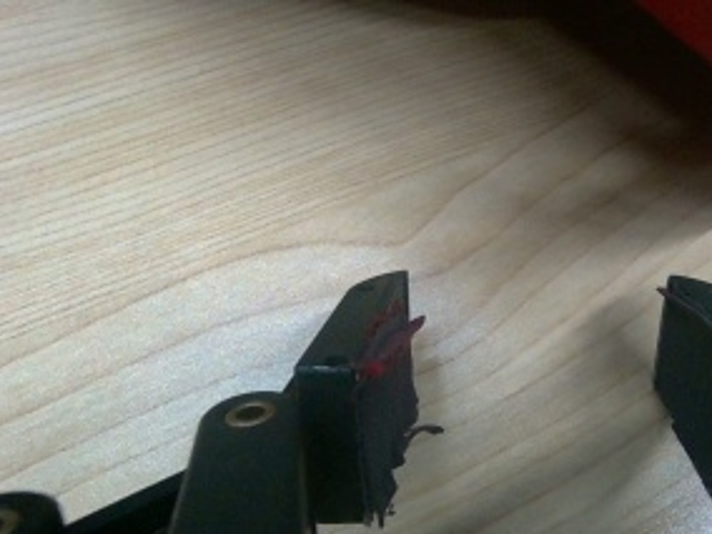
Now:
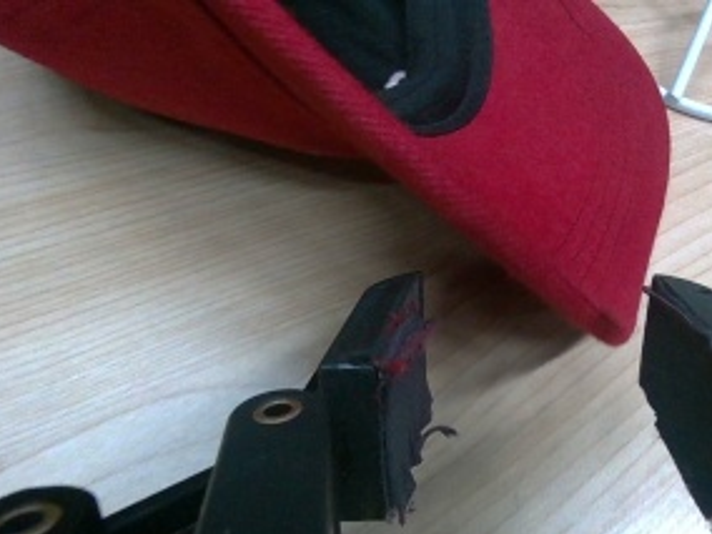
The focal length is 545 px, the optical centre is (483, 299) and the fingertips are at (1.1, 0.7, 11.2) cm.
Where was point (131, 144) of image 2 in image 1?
out of view
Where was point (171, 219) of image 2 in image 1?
[263, 62]
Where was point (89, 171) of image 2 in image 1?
[178, 15]
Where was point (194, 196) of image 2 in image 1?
[289, 37]
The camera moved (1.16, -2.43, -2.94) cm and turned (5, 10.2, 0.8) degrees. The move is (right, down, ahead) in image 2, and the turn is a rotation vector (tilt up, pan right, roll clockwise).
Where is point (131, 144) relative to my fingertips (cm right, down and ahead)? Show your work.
Same point in image 1: out of view, so can't triangulate
Depth by eye ≈ 17.1 cm
Right of the camera ≈ -11.2 cm
Down from the camera ≈ -5.0 cm
From the fingertips = (right, down, depth) - fingertips = (-11.2, -5.0, 17.1) - (1.1, 0.7, 11.2) = (-12.3, -5.7, 5.9) cm
If I closed now, would that point be between the fingertips? no
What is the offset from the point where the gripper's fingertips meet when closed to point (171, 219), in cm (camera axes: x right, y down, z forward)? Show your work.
Same point in image 1: (263, 62)
Lens distortion: small
Corrected for the turn = (263, 62) rotated by (-5, -10.2, -0.8) degrees = (147, 102)
Disparity in y = 102 - 219 = -117 px
Pixels from centre = 102 - 299 = -197 px
Depth = (focal length · move down - pixels from centre · move ahead) / disparity = (545 · (-2.43) - (-197) · (-2.94)) / (-117) = (-1324.35 - 579.18) / (-117) = -1903.53 / (-117) = 16.3 cm
Right of the camera = (x - centre x) · depth / focal length = (171 - 483) · 16.3 / 545 = -9.3 cm
Down from the camera = (y - centre y) · depth / focal length = (219 - 299) · 16.3 / 545 = -2.4 cm
From the fingertips = (right, down, depth) - fingertips = (-9.3, -2.4, 16.3) - (1.1, 0.7, 11.2) = (-10.4, -3.1, 5.1) cm
If I closed now, would that point be between the fingertips? no
